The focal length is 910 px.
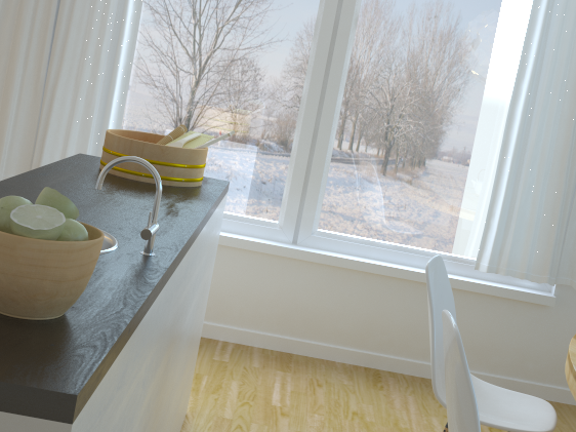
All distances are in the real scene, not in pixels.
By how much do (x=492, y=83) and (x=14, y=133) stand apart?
95.8 inches

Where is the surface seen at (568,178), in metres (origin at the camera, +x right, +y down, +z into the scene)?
(1.40, -0.19, 4.50)

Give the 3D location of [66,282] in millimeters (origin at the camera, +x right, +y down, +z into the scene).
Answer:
(-355, 105, 1485)

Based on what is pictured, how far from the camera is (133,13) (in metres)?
4.49

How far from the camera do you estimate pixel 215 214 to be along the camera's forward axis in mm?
3181

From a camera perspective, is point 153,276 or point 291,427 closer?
point 153,276

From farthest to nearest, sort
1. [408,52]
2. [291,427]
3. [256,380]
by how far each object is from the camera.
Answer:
[408,52], [256,380], [291,427]

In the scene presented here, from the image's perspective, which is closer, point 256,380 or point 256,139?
point 256,380

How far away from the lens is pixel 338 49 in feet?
15.0

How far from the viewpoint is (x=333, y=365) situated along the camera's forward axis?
4692mm

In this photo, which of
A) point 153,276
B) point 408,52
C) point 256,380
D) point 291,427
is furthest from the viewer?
point 408,52

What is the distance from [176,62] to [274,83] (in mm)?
513

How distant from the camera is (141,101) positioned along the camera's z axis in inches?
184

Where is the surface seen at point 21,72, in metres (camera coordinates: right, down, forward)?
(-1.32, -0.71, 4.50)

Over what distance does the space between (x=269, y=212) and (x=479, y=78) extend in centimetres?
130

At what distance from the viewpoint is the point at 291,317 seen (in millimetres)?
4745

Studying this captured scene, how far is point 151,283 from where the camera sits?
1.86 m

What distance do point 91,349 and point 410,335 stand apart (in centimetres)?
348

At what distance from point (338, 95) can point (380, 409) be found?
1562 millimetres

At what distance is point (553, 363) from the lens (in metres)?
4.76

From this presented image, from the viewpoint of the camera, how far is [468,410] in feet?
7.08

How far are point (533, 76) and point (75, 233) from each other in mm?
3412

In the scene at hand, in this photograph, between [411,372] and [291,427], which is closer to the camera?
[291,427]
